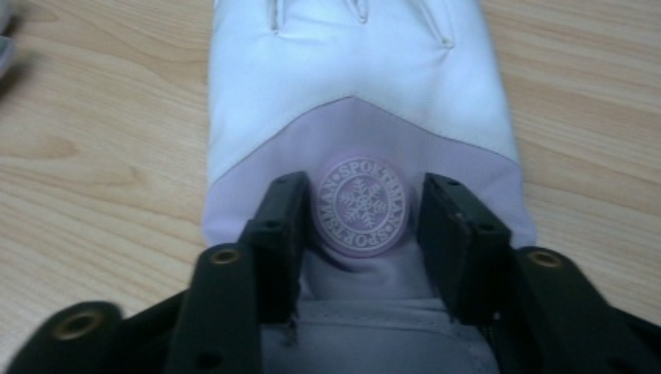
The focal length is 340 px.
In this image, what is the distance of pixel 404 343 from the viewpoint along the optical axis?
8.4cm

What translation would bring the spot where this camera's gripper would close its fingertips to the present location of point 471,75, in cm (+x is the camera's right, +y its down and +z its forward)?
(4.1, -4.6, 0.7)

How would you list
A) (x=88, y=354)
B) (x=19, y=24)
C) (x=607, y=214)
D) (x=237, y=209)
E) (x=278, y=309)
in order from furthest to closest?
(x=19, y=24) → (x=607, y=214) → (x=237, y=209) → (x=278, y=309) → (x=88, y=354)

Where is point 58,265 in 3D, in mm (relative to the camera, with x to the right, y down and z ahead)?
(-99, 29, 123)

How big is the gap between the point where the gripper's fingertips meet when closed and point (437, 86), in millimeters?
50

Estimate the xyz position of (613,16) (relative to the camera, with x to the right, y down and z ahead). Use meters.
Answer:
(0.136, -0.082, 0.162)

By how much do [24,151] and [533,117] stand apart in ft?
0.71

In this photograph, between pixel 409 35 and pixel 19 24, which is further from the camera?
pixel 19 24

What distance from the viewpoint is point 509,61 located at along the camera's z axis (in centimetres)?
15.3

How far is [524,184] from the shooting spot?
0.12 m

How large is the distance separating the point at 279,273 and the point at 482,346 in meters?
0.05

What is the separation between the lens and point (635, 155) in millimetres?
130

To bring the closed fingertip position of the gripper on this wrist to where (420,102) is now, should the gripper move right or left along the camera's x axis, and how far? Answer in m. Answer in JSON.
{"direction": "right", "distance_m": 0.022}

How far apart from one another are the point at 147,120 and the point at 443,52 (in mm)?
126

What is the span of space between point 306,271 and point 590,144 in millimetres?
123

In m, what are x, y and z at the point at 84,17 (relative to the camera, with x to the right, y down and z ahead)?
(-0.131, -0.091, 0.180)

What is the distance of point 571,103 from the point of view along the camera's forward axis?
14.2 cm

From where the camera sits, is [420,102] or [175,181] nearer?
[420,102]

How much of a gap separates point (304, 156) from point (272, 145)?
11mm

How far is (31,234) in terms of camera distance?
0.13m

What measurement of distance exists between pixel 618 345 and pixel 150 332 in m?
0.07

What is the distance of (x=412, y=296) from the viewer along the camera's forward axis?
0.302 ft

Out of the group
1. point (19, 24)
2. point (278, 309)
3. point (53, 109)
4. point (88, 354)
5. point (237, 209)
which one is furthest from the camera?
point (19, 24)

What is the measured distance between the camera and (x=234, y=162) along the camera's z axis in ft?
0.34

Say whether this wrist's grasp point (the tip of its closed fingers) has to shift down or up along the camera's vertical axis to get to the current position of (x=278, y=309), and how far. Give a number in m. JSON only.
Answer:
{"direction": "down", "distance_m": 0.020}

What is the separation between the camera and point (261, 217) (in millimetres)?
76
